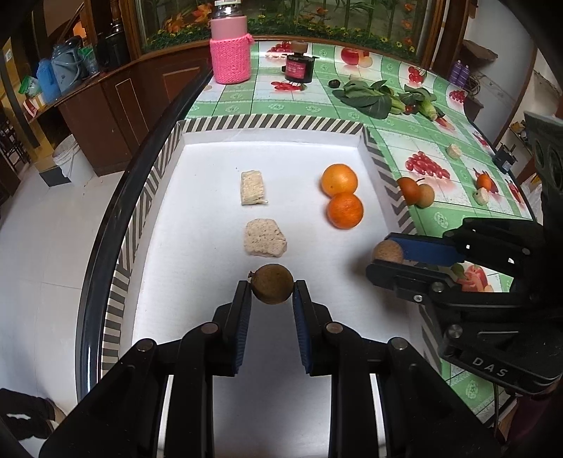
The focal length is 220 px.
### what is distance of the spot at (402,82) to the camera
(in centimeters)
42.0 cm or so.

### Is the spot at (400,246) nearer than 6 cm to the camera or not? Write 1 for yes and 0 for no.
0

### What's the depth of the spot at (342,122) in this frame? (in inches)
Around 8.7 in.

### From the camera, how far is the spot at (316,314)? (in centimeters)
The camera is 8.9 cm from the spot at (316,314).

